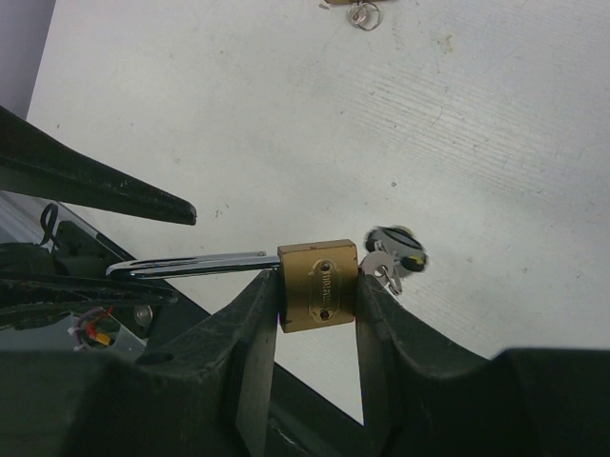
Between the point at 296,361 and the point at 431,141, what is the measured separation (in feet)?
0.840

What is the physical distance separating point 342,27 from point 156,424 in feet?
1.335

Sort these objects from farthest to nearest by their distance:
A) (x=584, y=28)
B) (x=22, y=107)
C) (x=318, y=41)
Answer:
1. (x=22, y=107)
2. (x=318, y=41)
3. (x=584, y=28)

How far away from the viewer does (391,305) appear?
0.347 feet

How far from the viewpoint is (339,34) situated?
39.0cm

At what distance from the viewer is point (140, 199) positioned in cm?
12.8

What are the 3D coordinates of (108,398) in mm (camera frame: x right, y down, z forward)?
(-16, 14, 34)

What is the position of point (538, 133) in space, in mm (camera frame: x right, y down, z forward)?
(186, -76, 319)

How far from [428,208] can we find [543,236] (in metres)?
0.095

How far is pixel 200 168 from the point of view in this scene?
47.3cm

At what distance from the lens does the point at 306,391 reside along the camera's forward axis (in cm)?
42.6

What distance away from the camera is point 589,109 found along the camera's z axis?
30.3cm

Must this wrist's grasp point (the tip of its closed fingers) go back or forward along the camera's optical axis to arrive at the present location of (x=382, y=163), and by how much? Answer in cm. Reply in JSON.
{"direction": "forward", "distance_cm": 22.9}

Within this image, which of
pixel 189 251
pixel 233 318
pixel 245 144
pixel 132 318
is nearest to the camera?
pixel 233 318

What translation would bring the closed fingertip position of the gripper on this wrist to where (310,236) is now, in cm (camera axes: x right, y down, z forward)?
(0.1, -1.0, 26.6)

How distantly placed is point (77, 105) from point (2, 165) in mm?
528

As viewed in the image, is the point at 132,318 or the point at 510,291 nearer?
the point at 510,291

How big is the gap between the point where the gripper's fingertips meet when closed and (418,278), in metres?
0.242

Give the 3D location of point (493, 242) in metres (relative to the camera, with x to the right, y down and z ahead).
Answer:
(0.158, 0.012, 0.339)

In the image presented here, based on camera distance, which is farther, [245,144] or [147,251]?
[147,251]

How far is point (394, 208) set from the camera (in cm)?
37.6

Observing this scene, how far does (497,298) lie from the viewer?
340mm

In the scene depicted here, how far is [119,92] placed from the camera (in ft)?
1.718

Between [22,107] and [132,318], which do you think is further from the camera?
[22,107]

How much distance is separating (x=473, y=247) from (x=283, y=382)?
23.9 cm

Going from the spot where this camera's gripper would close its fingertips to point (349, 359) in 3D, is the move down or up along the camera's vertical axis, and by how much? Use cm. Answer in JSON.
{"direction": "down", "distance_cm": 11.0}

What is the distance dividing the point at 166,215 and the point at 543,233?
0.299 metres
